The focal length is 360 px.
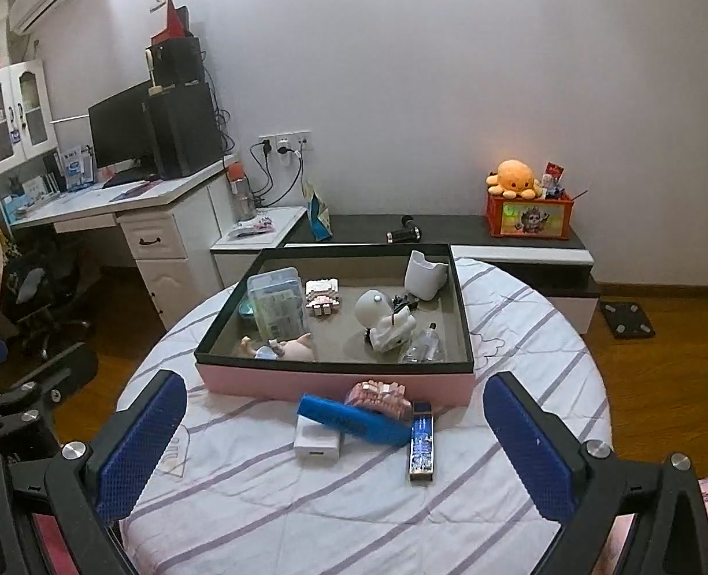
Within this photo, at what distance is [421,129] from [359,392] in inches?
50.19

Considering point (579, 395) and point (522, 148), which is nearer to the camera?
point (579, 395)

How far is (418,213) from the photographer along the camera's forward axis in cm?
151.4

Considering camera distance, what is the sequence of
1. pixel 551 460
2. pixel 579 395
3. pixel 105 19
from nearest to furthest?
1. pixel 551 460
2. pixel 579 395
3. pixel 105 19

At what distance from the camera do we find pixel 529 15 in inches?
37.42

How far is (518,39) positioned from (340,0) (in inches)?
28.09

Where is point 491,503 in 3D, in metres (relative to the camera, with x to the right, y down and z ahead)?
(0.113, 0.175, 0.236)

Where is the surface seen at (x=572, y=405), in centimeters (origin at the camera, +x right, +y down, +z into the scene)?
(22.3, 12.1, 30.0)

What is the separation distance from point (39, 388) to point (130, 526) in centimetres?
24.7

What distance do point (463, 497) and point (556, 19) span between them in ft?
5.123

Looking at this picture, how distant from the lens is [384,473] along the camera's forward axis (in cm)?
27.7

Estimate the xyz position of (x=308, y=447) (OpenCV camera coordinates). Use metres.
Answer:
(-0.038, 0.141, 0.289)

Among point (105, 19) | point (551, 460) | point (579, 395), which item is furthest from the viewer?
point (105, 19)

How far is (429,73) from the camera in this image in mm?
1184

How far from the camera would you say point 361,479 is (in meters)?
0.274

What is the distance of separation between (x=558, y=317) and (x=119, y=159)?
190.9cm

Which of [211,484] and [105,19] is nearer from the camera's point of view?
[211,484]

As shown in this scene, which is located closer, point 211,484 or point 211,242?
point 211,484

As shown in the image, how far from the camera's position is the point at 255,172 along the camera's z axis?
154.2 centimetres

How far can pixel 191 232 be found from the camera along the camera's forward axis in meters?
1.245

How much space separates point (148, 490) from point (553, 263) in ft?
4.135

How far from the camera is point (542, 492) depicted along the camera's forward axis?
70 millimetres

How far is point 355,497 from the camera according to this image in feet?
0.849
